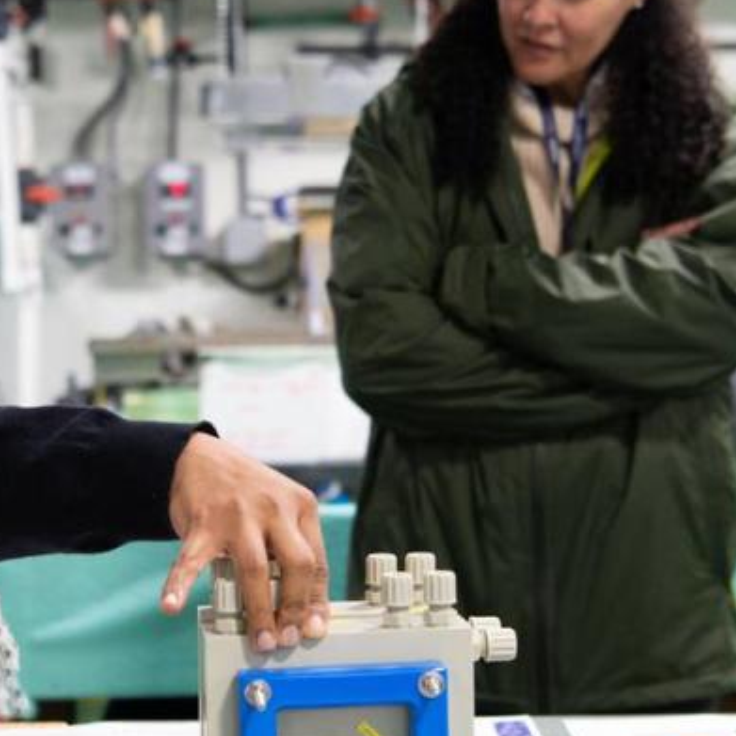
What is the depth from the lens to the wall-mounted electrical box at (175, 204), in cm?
501.2
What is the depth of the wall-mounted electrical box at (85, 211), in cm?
500.0
